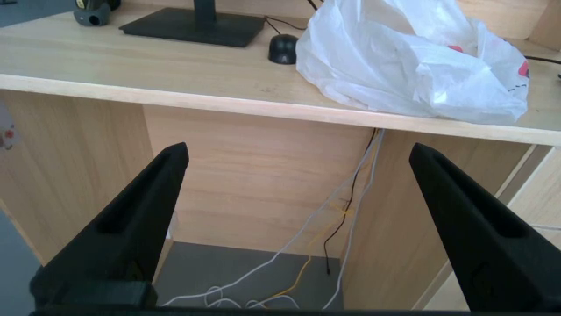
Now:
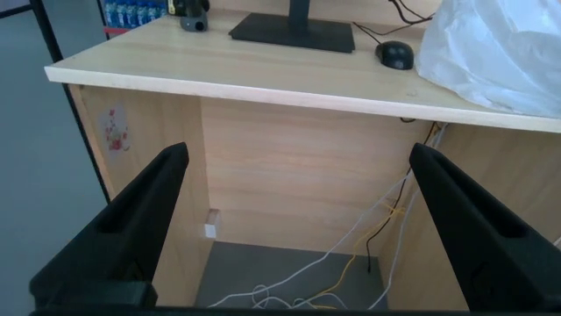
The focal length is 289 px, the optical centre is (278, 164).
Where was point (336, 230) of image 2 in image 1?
[292, 231]
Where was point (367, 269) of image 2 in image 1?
[326, 270]
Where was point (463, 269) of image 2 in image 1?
on the gripper
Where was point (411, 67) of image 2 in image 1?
[295, 61]
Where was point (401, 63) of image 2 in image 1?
[285, 57]
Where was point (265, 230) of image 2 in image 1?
[222, 230]
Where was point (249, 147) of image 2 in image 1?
[193, 145]
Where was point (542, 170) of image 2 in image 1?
hidden
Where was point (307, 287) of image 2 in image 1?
[261, 288]
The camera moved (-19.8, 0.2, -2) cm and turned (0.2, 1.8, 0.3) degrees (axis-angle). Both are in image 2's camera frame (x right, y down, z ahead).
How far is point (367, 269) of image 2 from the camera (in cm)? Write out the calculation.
Same point in image 1: (326, 270)
Lens distortion: small
Without the rotation = (326, 270) rotated by (-0.2, -1.8, -0.3) degrees = (317, 270)
Parallax in x = 317 - 367 = -50 px
Pixels from centre = 317 - 278 = 39 px
Depth = (focal length * move right - pixels from centre * move ahead) / parallax = (289 * (-19.8) - 39 * (-2)) / (-50) = (-5722.2 - (-78)) / (-50) = -5644.2 / (-50) = 112.9 cm
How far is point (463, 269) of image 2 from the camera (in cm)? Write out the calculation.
Same point in image 1: it moves with the camera, so can't triangulate
Estimated depth ~ 9.5 cm
